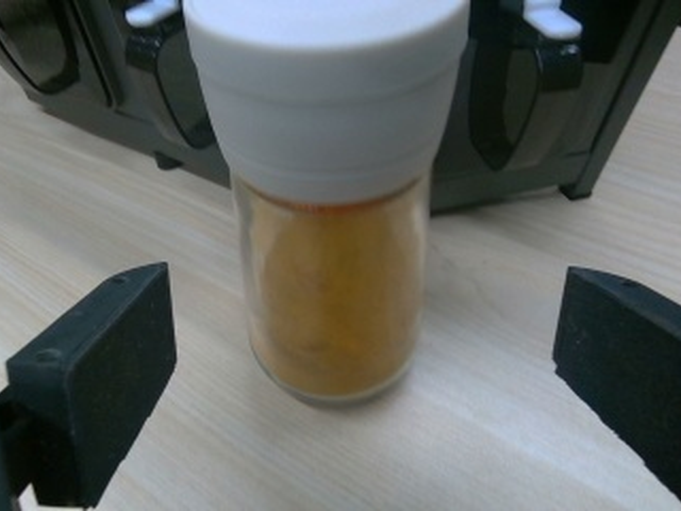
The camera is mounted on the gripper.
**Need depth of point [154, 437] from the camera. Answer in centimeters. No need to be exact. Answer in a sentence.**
The distance between the lens and point [154, 437] is 15 cm.

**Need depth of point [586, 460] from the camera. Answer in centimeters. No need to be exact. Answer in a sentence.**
The distance between the lens and point [586, 460] is 15 cm.

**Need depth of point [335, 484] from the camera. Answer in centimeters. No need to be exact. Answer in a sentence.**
The distance between the lens and point [335, 484] is 14 cm.

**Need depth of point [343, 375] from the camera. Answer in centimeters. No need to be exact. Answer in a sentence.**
The distance between the lens and point [343, 375] is 15 cm.

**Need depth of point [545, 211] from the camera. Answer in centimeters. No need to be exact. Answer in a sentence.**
The distance between the lens and point [545, 211] is 22 cm.

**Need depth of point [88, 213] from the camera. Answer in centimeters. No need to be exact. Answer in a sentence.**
The distance between the lens and point [88, 213] is 22 cm.

